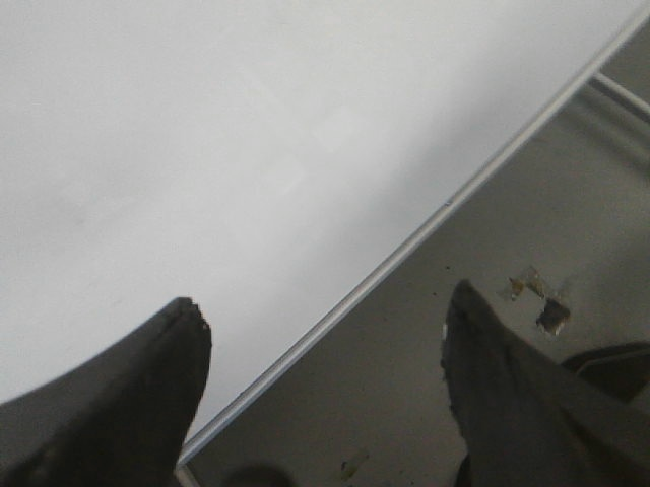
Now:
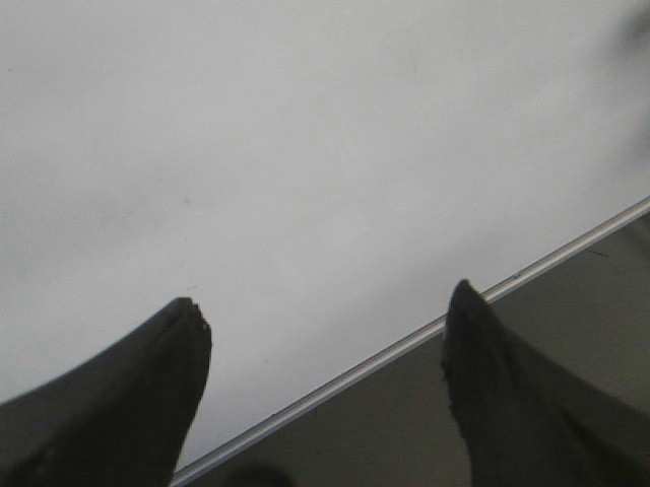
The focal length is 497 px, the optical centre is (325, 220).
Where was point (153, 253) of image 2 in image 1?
[58, 283]
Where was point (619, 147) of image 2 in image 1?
[525, 52]
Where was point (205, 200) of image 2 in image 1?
[98, 215]
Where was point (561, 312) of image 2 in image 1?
[509, 207]
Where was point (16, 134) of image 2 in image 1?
out of view
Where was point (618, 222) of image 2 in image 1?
[537, 127]
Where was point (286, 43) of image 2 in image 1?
[136, 23]
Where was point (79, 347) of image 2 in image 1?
[11, 394]
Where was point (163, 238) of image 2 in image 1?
[63, 266]
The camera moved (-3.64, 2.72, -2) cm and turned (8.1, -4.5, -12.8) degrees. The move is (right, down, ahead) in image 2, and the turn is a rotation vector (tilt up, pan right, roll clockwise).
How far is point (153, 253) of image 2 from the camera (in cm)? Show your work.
Match in image 1: (58, 283)
Lens distortion: small
Without the rotation = (58, 283) rotated by (-8.1, 4.5, 12.8) degrees = (87, 296)
Parallax in x = 87 − 153 = -66 px
Pixels from centre = 87 − 325 = -238 px
Depth = (focal length × move right − pixels from centre × move ahead) ÷ parallax = (497 × (-3.64) − (-238) × (-2)) ÷ (-66) = (-1809.08 − 476) ÷ (-66) = -2285.08 ÷ (-66) = 34.6 cm
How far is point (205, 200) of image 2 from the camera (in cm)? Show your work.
Match in image 1: (98, 215)
Lens distortion: small
Without the rotation = (98, 215) rotated by (-8.1, 4.5, 12.8) degrees = (142, 239)
Parallax in x = 142 − 205 = -63 px
Pixels from centre = 142 − 325 = -183 px
Depth = (focal length × move right − pixels from centre × move ahead) ÷ parallax = (497 × (-3.64) − (-183) × (-2)) ÷ (-63) = (-1809.08 − 366) ÷ (-63) = -2175.08 ÷ (-63) = 34.5 cm
